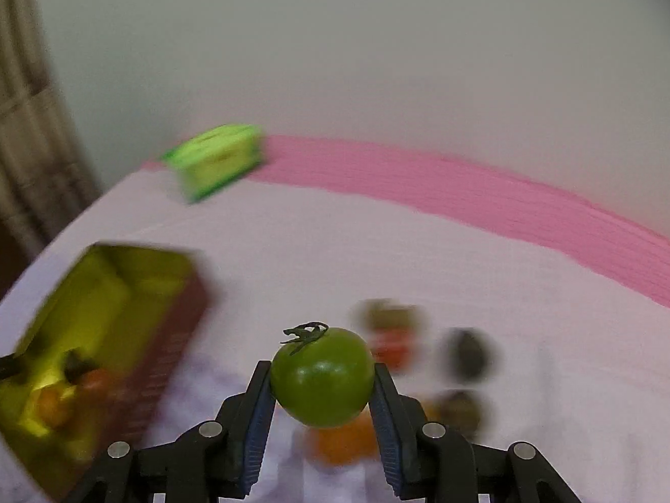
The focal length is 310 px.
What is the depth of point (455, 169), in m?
0.379
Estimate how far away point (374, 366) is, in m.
0.107
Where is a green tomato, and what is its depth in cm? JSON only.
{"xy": [323, 372], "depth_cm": 9.7}
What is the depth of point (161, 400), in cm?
20.6
